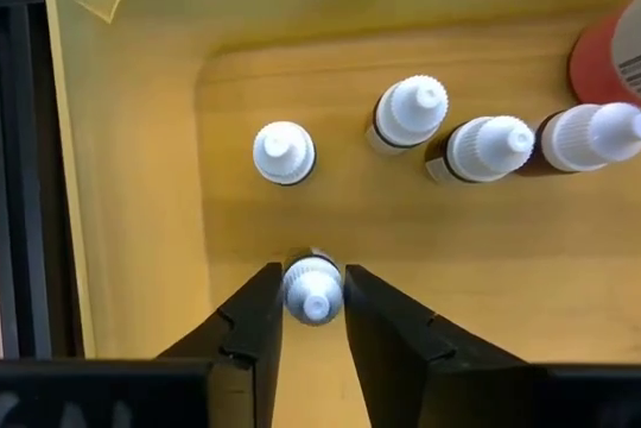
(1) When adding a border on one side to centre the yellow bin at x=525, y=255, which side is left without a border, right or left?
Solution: Left
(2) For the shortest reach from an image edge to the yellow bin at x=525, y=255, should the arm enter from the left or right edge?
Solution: Right
